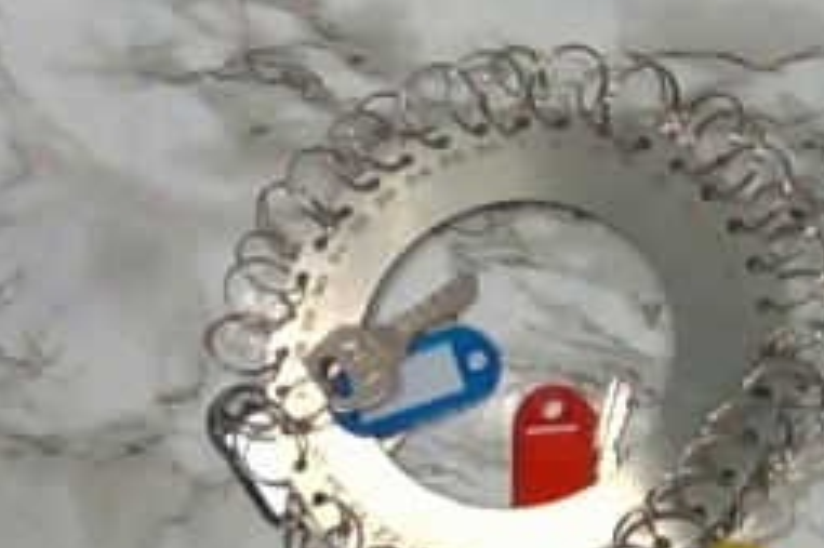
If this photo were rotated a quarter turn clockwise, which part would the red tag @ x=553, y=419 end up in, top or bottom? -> bottom
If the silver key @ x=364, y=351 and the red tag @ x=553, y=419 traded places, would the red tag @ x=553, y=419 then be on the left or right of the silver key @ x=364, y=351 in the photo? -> left
